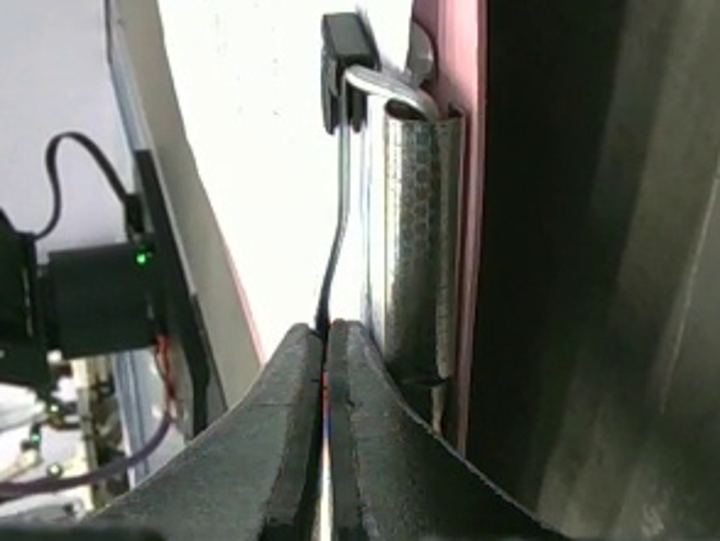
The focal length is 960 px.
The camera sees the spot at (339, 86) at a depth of 13 centimeters.
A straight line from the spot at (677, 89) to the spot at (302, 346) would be 6 centimeters long.
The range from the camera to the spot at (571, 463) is 14 centimeters.
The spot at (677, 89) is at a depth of 10 centimeters.
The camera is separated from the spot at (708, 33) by 9 centimeters.
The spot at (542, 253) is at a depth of 13 centimeters.
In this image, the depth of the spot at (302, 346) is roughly 13 centimeters.
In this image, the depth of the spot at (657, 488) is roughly 12 centimeters.
